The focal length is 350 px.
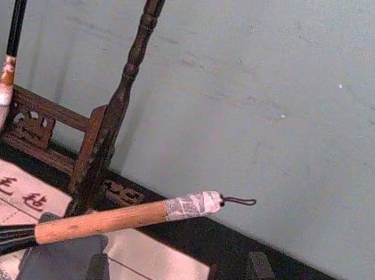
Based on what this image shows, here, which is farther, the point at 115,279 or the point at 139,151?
the point at 139,151

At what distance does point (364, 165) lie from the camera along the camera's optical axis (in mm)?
394

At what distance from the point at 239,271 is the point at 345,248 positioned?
145 mm

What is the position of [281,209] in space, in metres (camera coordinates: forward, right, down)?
(0.431, 0.114, 0.085)

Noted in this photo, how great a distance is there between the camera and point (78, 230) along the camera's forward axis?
20.6cm

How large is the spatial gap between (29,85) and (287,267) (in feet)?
1.309

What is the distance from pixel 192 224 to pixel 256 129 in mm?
136

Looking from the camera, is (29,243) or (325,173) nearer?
(29,243)

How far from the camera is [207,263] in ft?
1.181

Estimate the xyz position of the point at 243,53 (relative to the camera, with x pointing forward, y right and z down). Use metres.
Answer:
(0.382, 0.059, -0.092)

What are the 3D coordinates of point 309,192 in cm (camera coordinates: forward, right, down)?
(41.7, 14.2, 6.2)

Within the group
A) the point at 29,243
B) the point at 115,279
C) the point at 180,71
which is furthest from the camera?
the point at 180,71

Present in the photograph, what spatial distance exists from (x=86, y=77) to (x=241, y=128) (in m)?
0.199

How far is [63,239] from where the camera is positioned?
210 mm

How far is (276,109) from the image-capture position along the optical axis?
394 millimetres

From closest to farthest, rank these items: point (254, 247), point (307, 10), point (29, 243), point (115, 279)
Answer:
point (29, 243) → point (115, 279) → point (307, 10) → point (254, 247)

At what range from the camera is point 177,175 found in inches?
17.56

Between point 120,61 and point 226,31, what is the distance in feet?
0.418

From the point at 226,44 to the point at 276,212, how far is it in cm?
21.0

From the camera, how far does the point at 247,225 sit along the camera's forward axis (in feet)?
1.471

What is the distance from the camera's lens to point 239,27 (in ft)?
1.230

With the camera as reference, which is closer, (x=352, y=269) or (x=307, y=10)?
(x=307, y=10)

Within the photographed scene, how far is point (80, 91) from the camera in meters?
0.438
